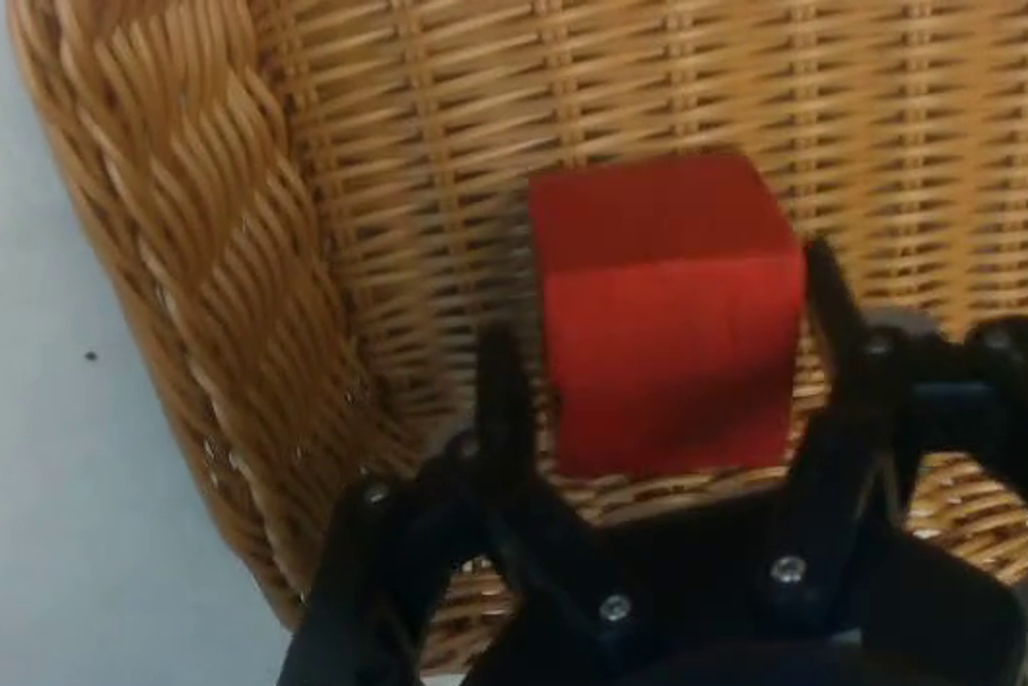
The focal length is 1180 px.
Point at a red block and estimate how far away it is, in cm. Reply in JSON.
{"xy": [673, 263], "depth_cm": 22.1}
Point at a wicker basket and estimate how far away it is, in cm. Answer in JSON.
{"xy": [296, 173], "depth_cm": 26.1}
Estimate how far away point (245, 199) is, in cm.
24.8
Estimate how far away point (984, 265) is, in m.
0.287
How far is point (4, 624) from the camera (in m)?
0.356
